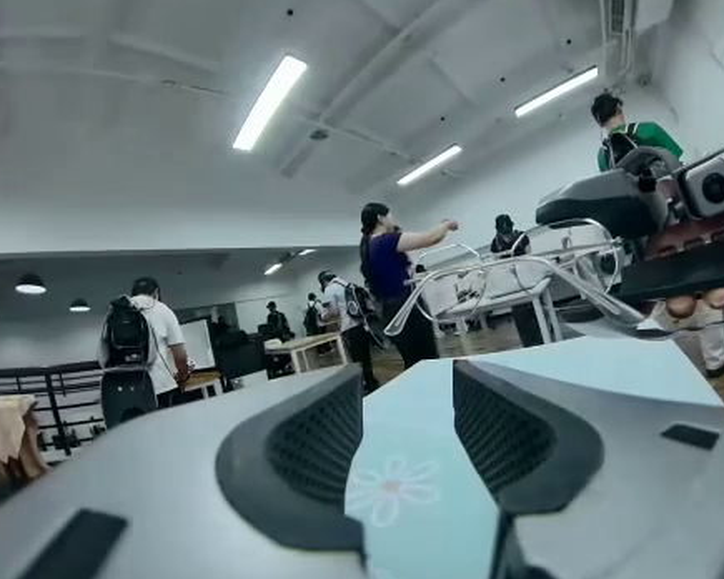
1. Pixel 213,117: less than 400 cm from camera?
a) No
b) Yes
b
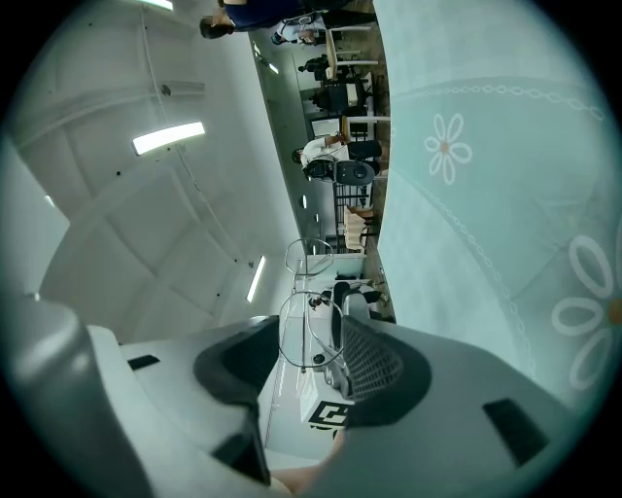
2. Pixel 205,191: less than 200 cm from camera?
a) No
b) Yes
a
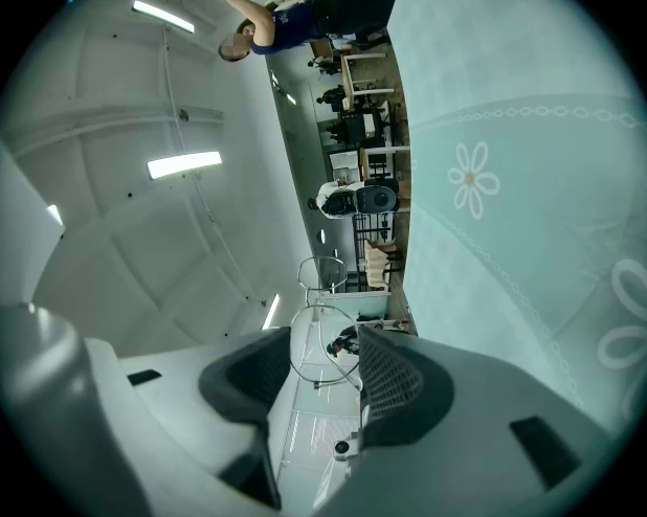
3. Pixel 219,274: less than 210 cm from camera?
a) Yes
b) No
b
